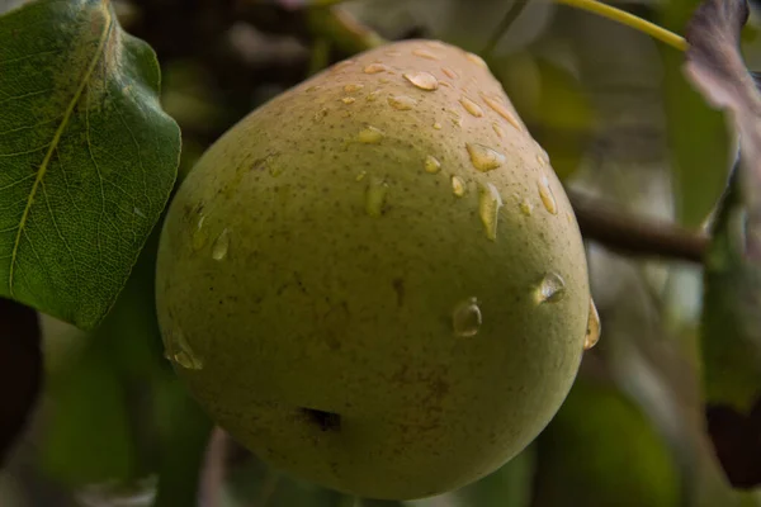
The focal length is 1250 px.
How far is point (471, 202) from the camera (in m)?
0.199
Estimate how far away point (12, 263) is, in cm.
21.3
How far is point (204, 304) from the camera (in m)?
0.202
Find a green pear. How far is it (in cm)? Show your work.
Position in the image: (378, 276)
Edges: (370, 497), (393, 44)
Span in pixels = √((393 − 370)² + (497 − 44)²) = 454 px
Real span ≈ 7.3 cm
Distance from the camera = focal length × real span / span in pixels = 1250 × 7.3 / 454 = 20.1 cm
